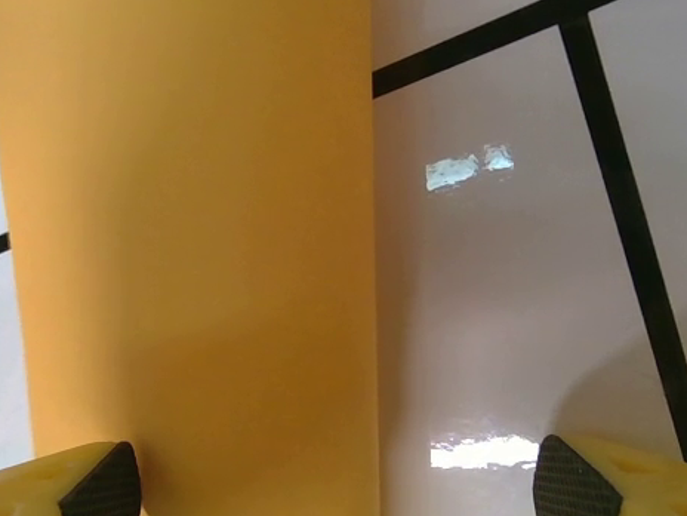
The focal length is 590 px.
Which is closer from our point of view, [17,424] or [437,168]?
[437,168]

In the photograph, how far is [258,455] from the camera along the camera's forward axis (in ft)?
0.30

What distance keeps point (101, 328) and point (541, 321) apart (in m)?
0.08

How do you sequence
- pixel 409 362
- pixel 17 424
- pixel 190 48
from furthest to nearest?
pixel 17 424 → pixel 409 362 → pixel 190 48

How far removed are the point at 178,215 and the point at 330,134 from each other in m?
0.03

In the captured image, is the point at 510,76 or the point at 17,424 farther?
the point at 17,424

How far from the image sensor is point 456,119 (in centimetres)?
8.9

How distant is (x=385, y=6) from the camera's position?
0.09 metres

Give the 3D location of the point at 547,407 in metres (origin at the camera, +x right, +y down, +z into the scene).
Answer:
(0.033, 0.024, 0.095)

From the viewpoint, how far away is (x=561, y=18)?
3.15 inches

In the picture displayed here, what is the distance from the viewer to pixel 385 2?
0.09 meters

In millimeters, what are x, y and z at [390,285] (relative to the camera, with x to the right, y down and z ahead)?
(8, 5, 99)

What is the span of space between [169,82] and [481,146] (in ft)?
0.15

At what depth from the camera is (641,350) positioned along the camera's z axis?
87 millimetres

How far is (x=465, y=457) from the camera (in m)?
0.10

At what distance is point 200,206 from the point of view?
0.09 meters
